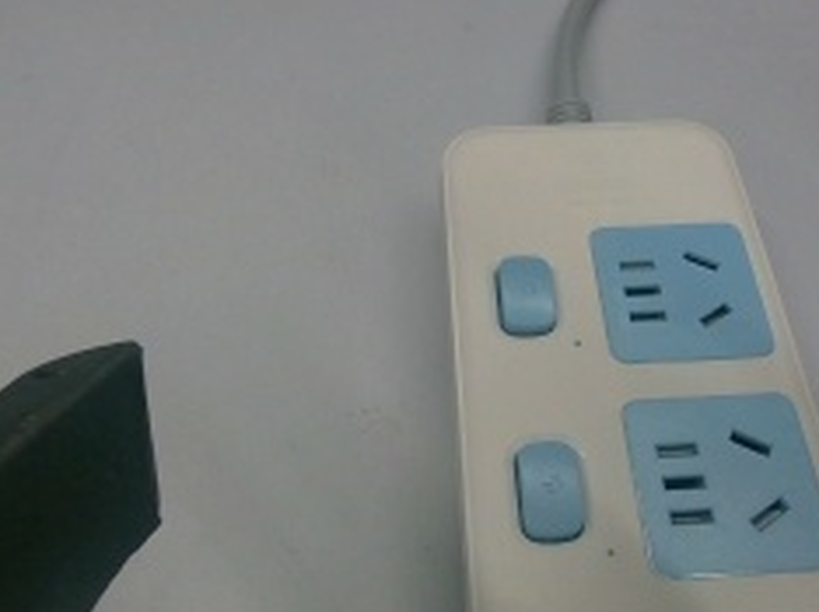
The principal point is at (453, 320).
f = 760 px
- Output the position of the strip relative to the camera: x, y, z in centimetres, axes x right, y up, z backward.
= 3.7, -2.0, -14.4
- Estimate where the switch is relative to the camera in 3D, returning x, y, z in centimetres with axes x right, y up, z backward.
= 1.7, -3.0, -13.8
